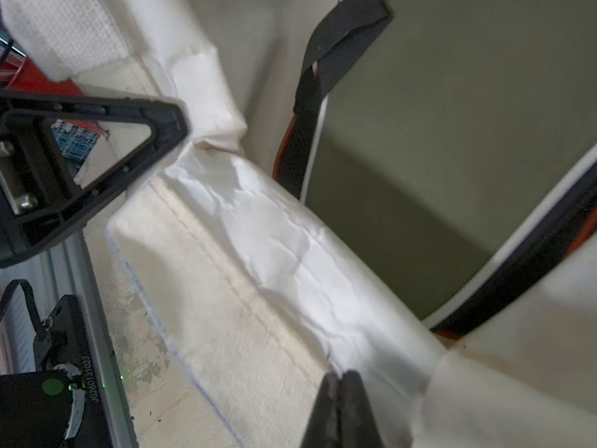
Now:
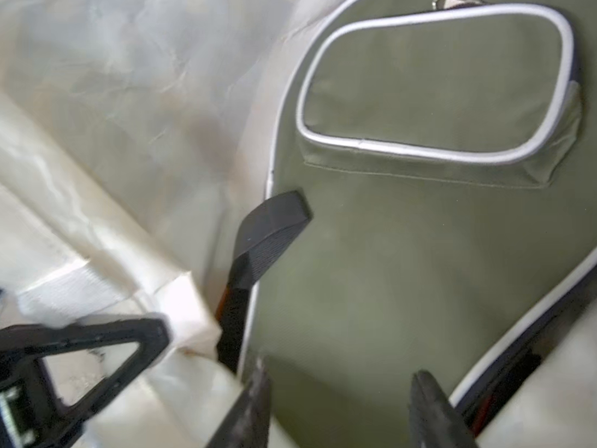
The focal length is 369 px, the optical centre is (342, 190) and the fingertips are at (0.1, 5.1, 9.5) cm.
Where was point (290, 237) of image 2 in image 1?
[365, 42]
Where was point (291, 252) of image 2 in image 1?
[366, 60]
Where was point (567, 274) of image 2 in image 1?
out of view
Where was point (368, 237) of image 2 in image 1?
[465, 25]
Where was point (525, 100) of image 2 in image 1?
out of view
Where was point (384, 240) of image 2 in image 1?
[487, 24]
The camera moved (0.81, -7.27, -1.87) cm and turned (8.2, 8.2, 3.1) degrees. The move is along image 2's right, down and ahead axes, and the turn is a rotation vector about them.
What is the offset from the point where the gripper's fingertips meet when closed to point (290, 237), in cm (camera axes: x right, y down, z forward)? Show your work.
Match in image 1: (365, 42)
Lens distortion: small, but non-square pixels can throw off triangulation
Estimated depth ≈ 21.3 cm
Right of the camera ≈ -3.0 cm
Down from the camera ≈ 2.5 cm
From the fingertips = (right, down, depth) − fingertips = (-3.0, 2.5, 21.3) − (0.1, 5.1, 9.5) = (-3.1, -2.6, 11.8) cm
Is that point where the fingertips would close? no
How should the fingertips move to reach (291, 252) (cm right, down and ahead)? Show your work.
Match in image 1: (366, 60)
Lens distortion: small, but non-square pixels can throw off triangulation
Estimated depth ≈ 20.9 cm
Right of the camera ≈ -2.9 cm
Down from the camera ≈ 3.3 cm
From the fingertips = (right, down, depth) − fingertips = (-2.9, 3.3, 20.9) − (0.1, 5.1, 9.5) = (-3.0, -1.8, 11.4) cm
Is that point where the fingertips would close? no
